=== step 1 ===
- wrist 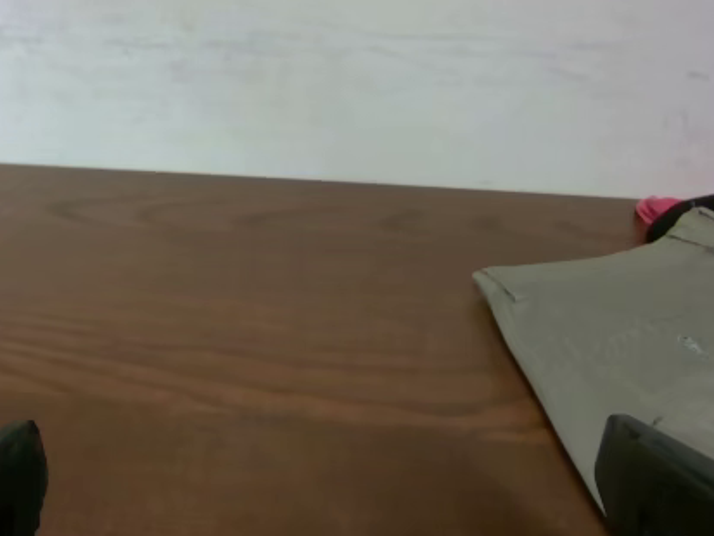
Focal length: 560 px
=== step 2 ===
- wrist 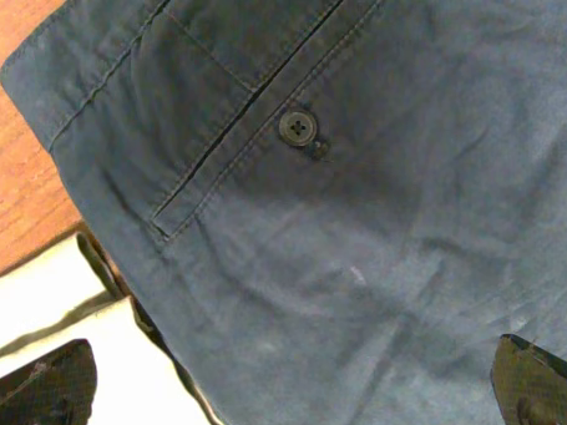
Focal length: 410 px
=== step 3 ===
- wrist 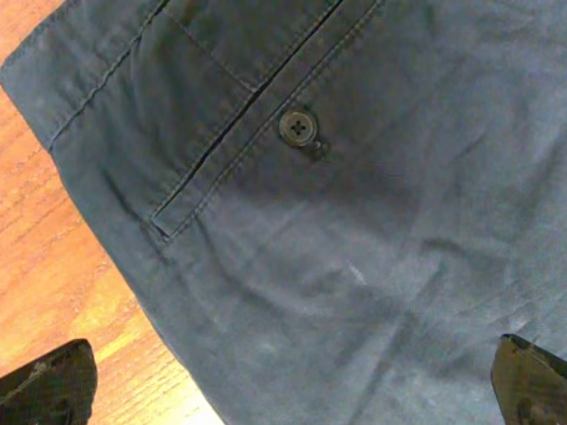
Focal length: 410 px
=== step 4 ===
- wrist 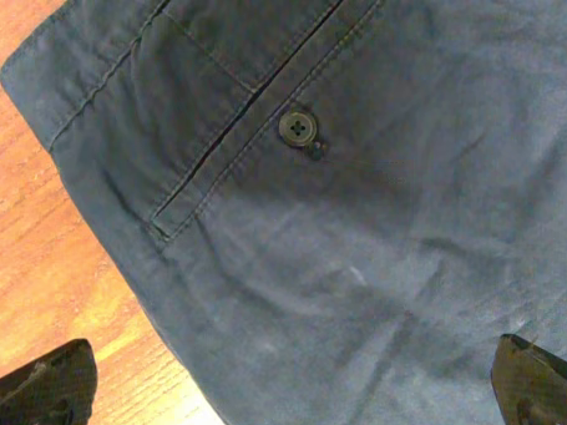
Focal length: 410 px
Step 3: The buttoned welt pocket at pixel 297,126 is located 0.102 metres from the end effector's fingertips.
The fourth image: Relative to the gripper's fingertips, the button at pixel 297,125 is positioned 0.002 metres to the right, 0.039 metres up and 0.095 metres forward.
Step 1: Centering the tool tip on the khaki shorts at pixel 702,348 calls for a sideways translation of 0.233 metres to the right.
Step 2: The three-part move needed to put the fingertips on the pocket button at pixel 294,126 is 0.001 metres to the right, 0.038 metres up and 0.095 metres forward.
